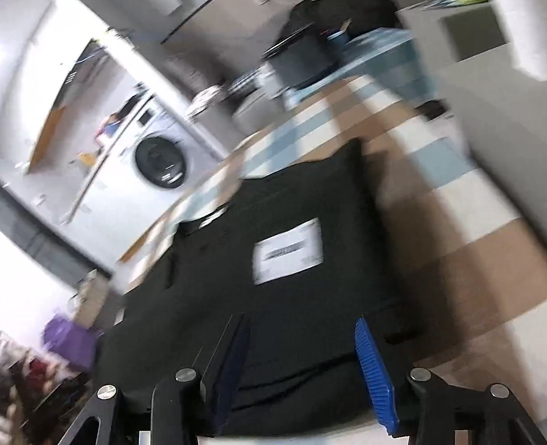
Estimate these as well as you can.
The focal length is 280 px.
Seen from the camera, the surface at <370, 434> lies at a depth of 0.117 meters.
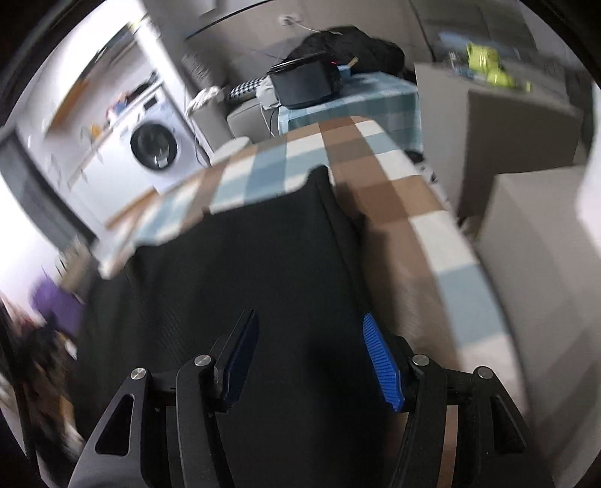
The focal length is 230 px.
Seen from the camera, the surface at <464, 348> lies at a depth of 0.123 meters.
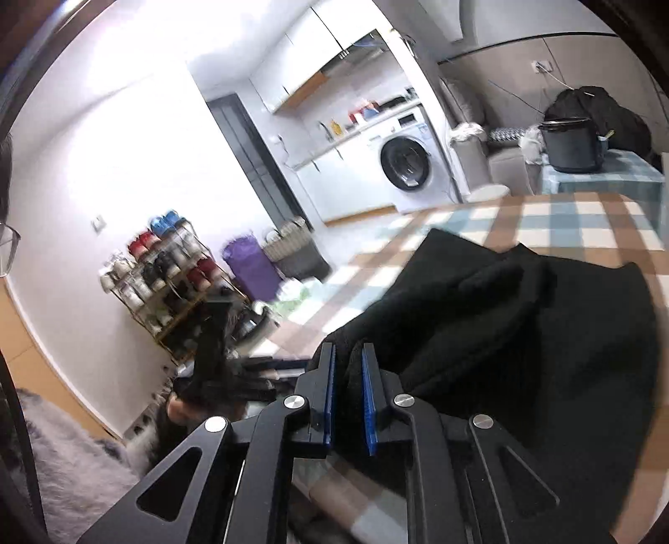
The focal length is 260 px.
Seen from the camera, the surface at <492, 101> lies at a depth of 1.638 meters.
